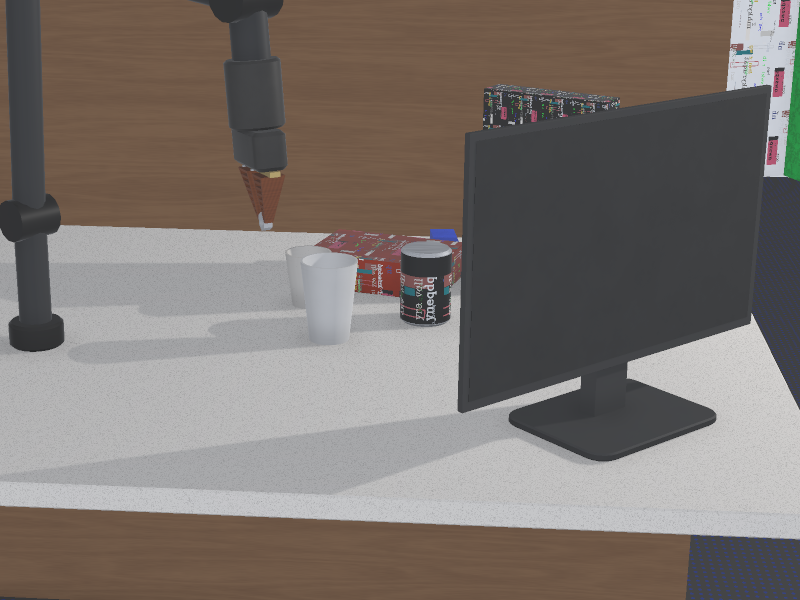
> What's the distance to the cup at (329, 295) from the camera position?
2.09 m
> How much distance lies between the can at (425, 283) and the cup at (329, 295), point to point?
0.16 m
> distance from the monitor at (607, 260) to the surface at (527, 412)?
0.22 m
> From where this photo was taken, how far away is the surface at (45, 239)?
2.05 m
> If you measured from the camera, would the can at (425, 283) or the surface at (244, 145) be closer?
the surface at (244, 145)
